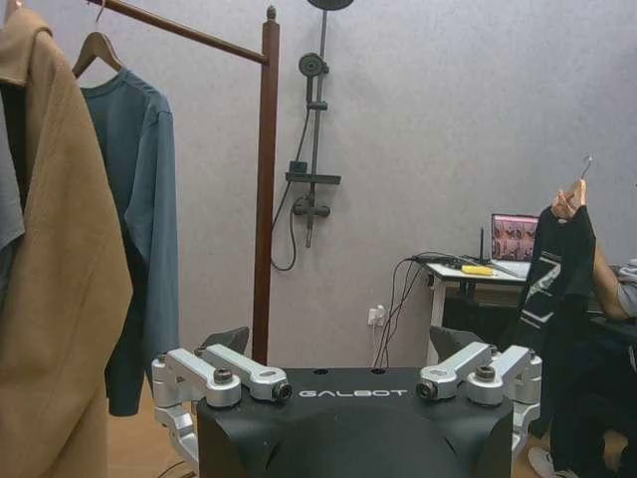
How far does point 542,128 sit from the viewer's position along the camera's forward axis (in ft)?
6.60

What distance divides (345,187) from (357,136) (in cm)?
26.8

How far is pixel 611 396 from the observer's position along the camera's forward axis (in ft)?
4.07

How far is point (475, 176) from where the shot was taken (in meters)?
2.05

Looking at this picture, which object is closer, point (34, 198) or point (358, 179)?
point (34, 198)

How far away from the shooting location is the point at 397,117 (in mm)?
2015

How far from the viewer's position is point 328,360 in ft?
7.12

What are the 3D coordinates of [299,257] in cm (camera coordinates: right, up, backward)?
(-11.6, -7.0, -210.6)

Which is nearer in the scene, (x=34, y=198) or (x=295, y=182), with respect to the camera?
(x=34, y=198)

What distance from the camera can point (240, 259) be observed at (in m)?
2.11

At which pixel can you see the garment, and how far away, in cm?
[140,199], 70.8 cm

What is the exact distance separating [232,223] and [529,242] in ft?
4.88

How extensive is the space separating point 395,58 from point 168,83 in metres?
1.17

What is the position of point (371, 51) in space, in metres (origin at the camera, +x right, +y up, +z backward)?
(0.259, 0.981, -1.978)

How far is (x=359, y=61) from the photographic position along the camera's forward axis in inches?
78.14

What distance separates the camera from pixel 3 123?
0.55m

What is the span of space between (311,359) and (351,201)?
89.9 cm
